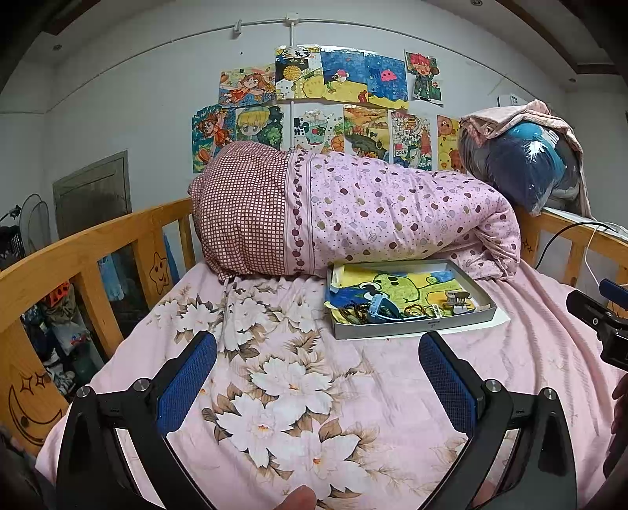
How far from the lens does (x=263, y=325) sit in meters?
0.43

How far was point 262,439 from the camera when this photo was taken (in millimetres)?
215

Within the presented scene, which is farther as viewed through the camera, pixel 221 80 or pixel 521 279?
pixel 221 80

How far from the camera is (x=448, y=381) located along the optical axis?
0.246ft

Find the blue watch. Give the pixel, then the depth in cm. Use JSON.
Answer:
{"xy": [379, 308], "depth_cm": 43.3}

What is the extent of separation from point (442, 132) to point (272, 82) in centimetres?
102.1

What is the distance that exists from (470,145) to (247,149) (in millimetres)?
837

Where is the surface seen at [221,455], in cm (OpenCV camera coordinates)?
(-10.3, 20.9, 18.8)

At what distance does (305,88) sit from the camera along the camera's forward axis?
39.71 inches

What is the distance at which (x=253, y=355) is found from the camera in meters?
0.35

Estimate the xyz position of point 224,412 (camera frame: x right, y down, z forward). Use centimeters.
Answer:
(-11.4, 18.5, 24.6)

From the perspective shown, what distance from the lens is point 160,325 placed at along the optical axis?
1.155 ft

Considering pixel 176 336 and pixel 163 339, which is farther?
pixel 176 336

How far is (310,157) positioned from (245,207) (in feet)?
0.88

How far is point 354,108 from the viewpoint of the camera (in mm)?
1076

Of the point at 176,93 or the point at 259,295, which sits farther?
the point at 176,93

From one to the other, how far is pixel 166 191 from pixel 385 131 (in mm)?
1255

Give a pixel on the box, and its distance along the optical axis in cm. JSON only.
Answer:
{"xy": [411, 327], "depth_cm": 39.4}

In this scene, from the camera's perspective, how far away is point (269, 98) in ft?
3.32
